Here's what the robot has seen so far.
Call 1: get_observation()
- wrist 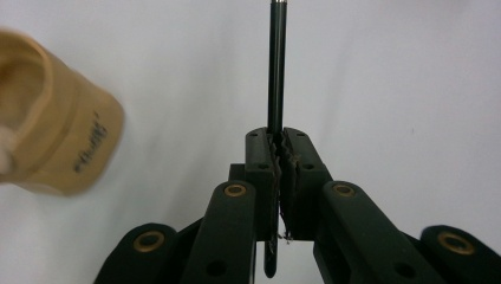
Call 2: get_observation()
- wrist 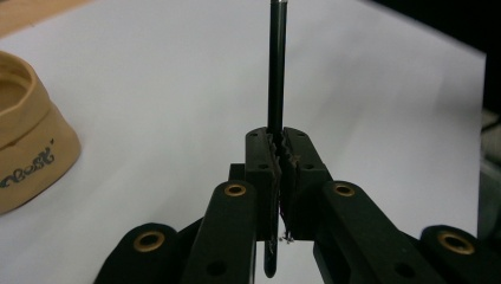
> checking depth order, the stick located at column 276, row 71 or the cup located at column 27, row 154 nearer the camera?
stick
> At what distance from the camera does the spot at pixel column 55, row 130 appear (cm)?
17.7
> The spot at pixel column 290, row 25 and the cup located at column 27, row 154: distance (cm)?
34.3
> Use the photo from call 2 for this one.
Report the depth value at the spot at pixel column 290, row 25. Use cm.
37.5
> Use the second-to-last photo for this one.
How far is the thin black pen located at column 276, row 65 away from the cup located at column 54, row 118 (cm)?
11.6
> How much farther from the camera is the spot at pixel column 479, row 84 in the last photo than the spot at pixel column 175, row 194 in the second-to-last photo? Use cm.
18.4
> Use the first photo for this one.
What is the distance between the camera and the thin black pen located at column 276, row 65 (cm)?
10.4
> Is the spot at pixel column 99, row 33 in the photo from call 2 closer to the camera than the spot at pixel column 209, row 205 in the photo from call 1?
Nope
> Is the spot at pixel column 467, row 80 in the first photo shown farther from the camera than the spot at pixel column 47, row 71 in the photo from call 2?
Nope
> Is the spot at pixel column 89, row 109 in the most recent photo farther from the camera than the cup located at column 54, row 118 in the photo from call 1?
Yep
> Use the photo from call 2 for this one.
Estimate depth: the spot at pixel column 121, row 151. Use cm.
22.3
